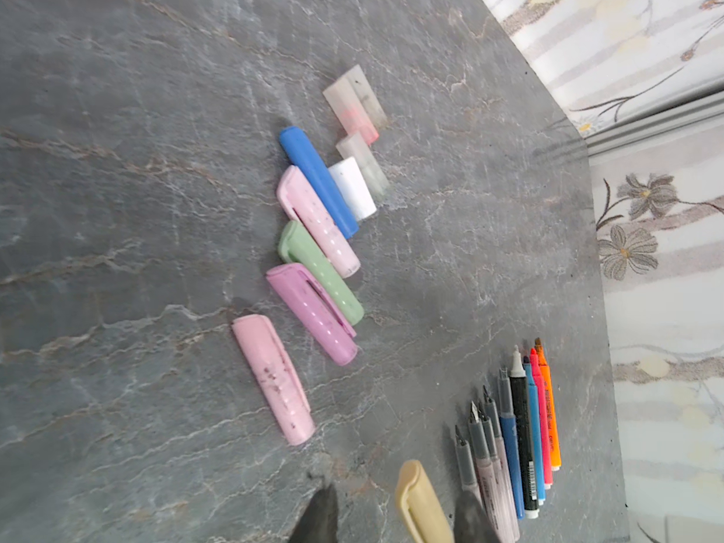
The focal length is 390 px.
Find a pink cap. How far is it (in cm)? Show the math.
Pixel: (254, 332)
Opposite edges: (247, 316), (307, 439)
Size in pixels = sqrt((307 - 247)^2 + (439 - 316)^2) = 137 px
True size ≈ 5.6 cm
Distance from the camera = focal length * true size / size in pixels = 390 * 5.6 / 137 = 15.9 cm
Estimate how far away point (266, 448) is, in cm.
16.5
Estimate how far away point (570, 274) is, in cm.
54.0
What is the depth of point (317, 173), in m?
0.193
